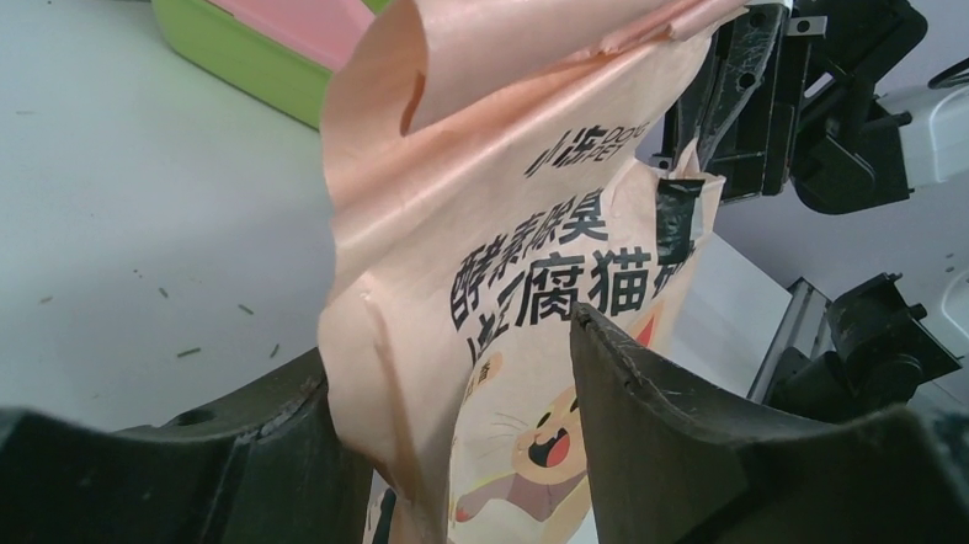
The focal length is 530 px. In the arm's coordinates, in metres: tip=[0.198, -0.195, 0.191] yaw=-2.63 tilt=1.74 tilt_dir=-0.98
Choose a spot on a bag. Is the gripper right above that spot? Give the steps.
Bag: pixel (506, 85)
Where the gripper would land: (479, 313)
Gap right in the image ≈ -0.026 m (measured parallel to the ground, though from here the point appears right of the landing spot)
Gap up in the image ≈ -0.018 m (measured parallel to the ground, though from here the point appears above the landing spot)
Image right, in the arm's axes = (cos(yaw), sin(yaw)) = (cos(-2.63), sin(-2.63)) = (-0.872, -0.490)
Image up, in the arm's axes = (-sin(yaw), cos(yaw)) = (0.490, -0.872)
Move = gap right × image right + gap up × image up = -0.026 × (-0.872, -0.490) + (-0.018) × (0.490, -0.872) = (0.014, 0.028) m
New position = tip + move = (0.198, -0.195) + (0.014, 0.028) = (0.212, -0.167) m
Length of the move = √(0.014² + 0.028²) = 0.031 m
Lined up (within 0.02 m)? 0.031 ≥ 0.02, so no
